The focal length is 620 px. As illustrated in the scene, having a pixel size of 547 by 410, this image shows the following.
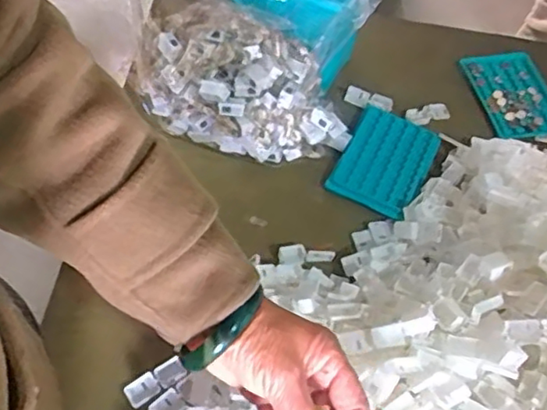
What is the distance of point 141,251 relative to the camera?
0.339 m

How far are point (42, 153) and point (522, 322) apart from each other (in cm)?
38.2

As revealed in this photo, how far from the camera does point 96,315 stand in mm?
572

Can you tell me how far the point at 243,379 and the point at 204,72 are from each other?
1.137ft

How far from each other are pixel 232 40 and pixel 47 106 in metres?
0.316

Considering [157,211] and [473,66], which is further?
[473,66]

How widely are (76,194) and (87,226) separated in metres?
0.019

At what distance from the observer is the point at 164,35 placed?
0.609 metres

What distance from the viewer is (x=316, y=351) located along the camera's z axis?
0.376 m

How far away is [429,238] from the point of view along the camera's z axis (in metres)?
0.610

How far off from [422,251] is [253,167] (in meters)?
0.196

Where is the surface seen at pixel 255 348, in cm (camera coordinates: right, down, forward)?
(-1.0, 8.3, 35.6)

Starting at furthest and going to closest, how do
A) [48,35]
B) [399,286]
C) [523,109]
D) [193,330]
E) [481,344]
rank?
[523,109] > [399,286] > [481,344] > [193,330] > [48,35]

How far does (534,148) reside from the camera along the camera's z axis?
694 mm

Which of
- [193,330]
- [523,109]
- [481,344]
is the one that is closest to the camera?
[193,330]

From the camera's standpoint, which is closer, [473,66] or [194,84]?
[194,84]

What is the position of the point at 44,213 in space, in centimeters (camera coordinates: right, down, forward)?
(-12.7, 0.5, 33.7)

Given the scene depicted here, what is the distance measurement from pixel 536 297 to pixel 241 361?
0.276 meters

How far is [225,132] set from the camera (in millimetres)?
625

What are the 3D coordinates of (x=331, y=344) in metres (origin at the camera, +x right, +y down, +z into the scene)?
(0.036, 0.087, 0.384)

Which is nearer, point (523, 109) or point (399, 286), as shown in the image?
point (399, 286)

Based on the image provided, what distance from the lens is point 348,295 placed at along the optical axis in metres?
0.551

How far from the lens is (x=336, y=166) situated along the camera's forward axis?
0.667m
